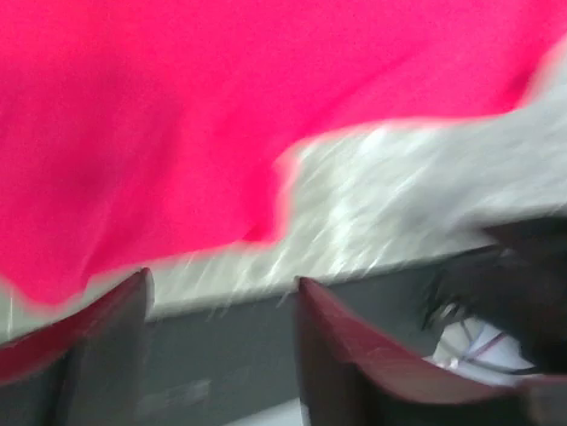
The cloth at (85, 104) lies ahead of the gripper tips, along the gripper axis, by eleven centimetres.
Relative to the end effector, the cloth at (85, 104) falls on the left.
